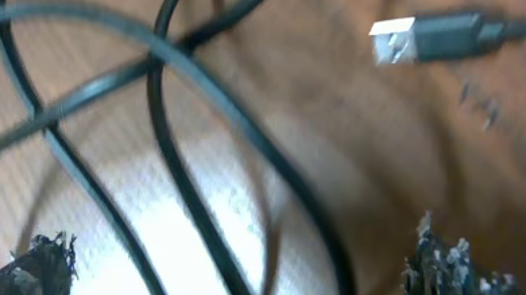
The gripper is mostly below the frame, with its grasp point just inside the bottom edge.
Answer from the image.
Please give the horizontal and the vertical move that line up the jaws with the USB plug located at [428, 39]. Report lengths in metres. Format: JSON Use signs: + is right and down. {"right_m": 0.060, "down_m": -0.039}
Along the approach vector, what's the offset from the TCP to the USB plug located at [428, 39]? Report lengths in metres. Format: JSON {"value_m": 0.059}
